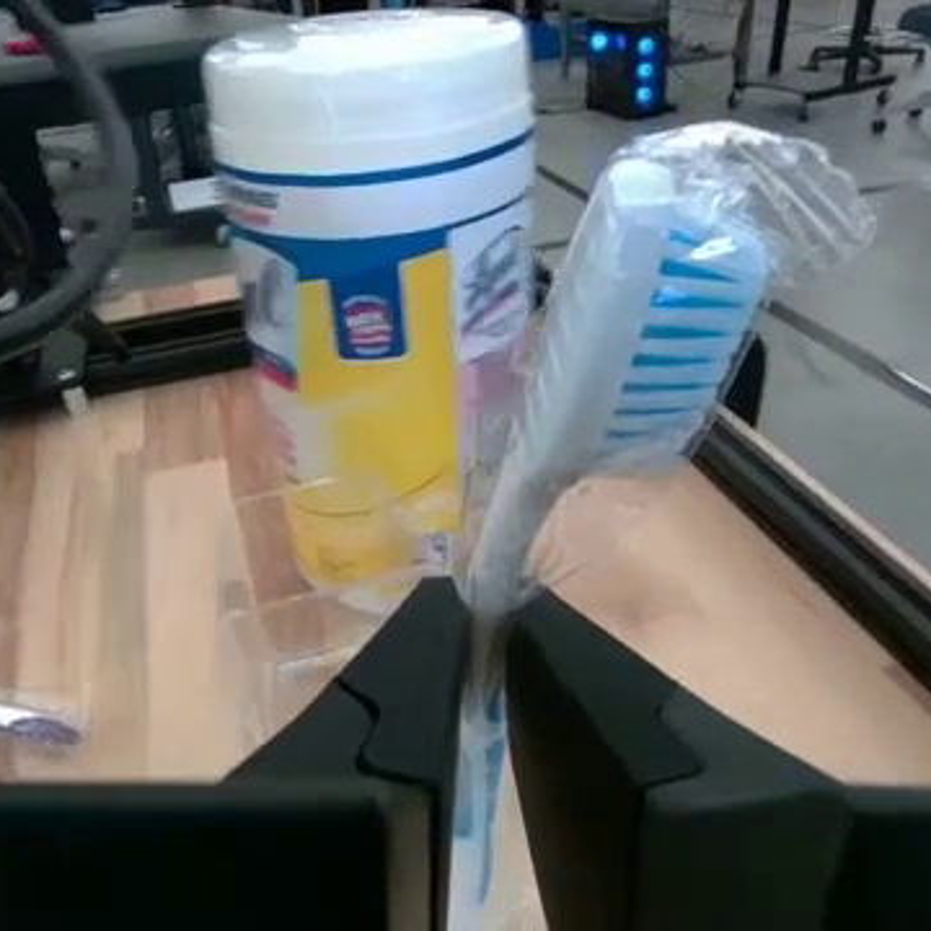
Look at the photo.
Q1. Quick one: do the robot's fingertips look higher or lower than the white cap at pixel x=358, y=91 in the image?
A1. lower

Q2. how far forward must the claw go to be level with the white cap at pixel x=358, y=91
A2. 0.169m

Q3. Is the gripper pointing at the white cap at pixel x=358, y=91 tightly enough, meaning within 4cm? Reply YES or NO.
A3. NO

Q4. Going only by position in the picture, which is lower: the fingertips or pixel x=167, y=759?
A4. pixel x=167, y=759

